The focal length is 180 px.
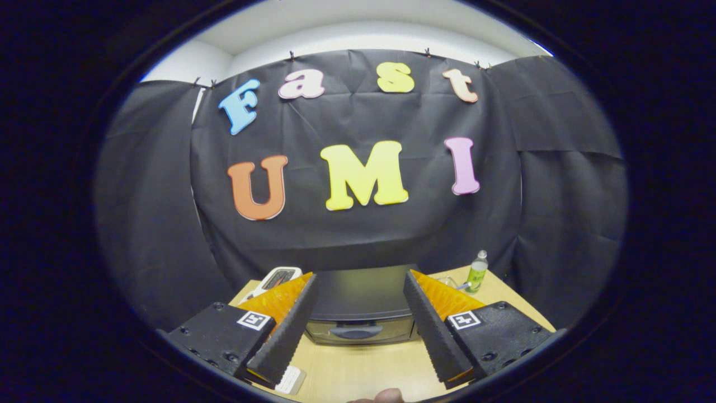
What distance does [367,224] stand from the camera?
2.403 ft

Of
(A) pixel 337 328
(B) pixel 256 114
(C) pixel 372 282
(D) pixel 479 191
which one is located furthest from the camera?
(D) pixel 479 191

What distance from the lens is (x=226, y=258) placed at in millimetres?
677

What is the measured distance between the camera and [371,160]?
0.73m

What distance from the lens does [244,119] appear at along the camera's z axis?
2.098 feet

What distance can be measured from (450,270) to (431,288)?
85.4 centimetres

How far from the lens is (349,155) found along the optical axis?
72.0 centimetres

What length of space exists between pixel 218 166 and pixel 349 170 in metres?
0.65

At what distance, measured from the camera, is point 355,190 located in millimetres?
726

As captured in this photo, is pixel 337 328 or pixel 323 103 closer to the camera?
pixel 337 328

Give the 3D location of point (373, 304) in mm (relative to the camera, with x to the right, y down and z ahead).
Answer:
(23, 259, 348)

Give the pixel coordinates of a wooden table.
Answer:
[363,372]

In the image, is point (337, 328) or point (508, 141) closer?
point (337, 328)

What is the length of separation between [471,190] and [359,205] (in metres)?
0.54

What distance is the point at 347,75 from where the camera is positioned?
690 mm

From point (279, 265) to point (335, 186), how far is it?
48.0 centimetres

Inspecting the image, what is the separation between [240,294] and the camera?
55.9cm

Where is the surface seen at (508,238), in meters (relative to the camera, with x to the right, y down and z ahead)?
(0.900, 0.244, 0.816)
